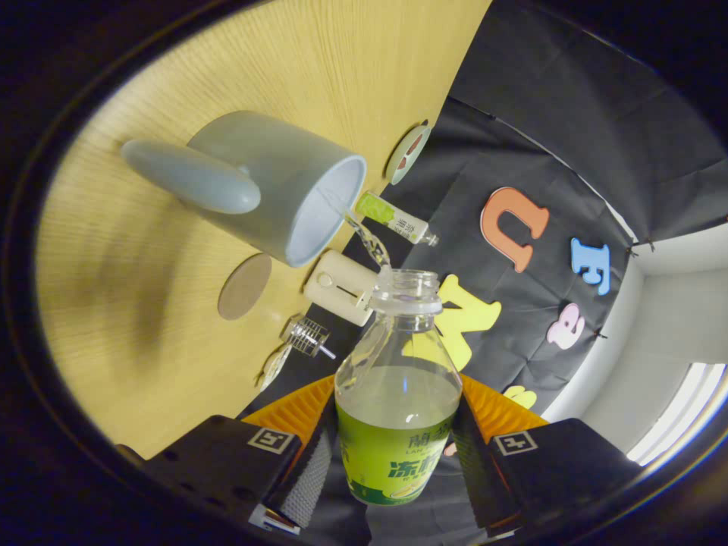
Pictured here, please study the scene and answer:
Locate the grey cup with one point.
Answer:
[280,186]

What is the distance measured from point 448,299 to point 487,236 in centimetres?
30.1

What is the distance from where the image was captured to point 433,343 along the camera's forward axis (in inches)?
4.05

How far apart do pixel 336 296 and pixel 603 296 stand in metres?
1.261

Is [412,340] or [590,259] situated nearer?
[412,340]

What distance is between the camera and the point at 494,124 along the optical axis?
2.260 feet

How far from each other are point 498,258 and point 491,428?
86.3 cm

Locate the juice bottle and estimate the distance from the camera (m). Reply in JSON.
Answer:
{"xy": [397, 402], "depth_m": 0.087}

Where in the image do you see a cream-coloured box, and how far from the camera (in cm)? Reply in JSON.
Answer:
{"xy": [340, 287], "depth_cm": 51.5}

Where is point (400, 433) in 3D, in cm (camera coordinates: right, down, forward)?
(1.2, 7.7, 8.1)

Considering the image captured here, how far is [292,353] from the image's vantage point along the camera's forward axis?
0.820 metres

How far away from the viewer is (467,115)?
2.284 ft

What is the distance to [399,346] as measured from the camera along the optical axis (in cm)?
10.0

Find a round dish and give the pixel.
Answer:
(407, 153)

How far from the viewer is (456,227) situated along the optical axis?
0.790m

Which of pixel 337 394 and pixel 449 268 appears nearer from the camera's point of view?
pixel 337 394

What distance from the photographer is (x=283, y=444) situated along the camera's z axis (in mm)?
61

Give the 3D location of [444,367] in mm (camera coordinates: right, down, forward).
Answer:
(35, 50, 99)

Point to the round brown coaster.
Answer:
(244, 286)

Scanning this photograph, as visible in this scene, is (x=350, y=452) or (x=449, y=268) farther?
(x=449, y=268)

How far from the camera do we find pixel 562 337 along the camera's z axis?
0.799 m

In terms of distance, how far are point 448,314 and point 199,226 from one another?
2.713 feet
